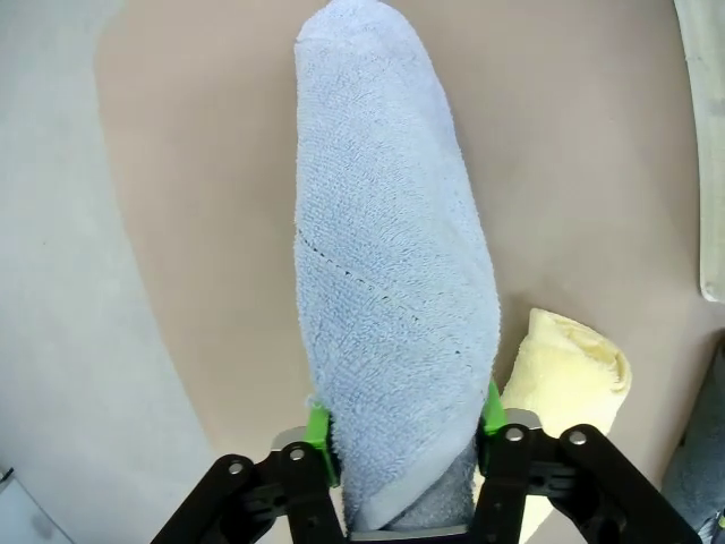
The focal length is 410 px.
**What is the distance between the camera and the spot at pixel (209, 59), in centimetres? Round it. Number only.**
22

**what is distance of the spot at pixel (484, 268) to the camera
Measure in centimetres. Round it. Number only.**
13

**Going by depth from the camera, is the spot at pixel (52, 337) the nearer one relative to the spot at pixel (232, 112)?**
No.

**From where this photo was taken, how far away is the spot at pixel (321, 341), in centimetres? Round it. Number only.**
12

